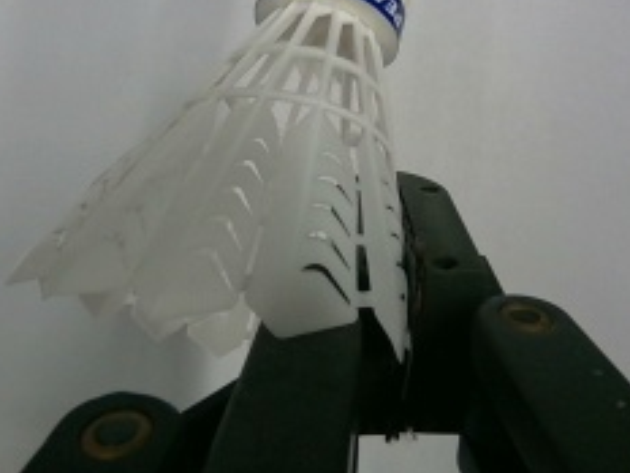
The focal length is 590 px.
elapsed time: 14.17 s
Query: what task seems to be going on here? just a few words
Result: gripping a shuttlecock
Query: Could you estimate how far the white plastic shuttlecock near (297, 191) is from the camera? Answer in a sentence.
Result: The depth is 0.081 m.
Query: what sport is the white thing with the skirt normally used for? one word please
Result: badminton
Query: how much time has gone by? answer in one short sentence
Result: 14.17 s have gone by.
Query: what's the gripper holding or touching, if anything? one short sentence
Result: the gripper is holding a white shuttlecock by the edge of its skirt.
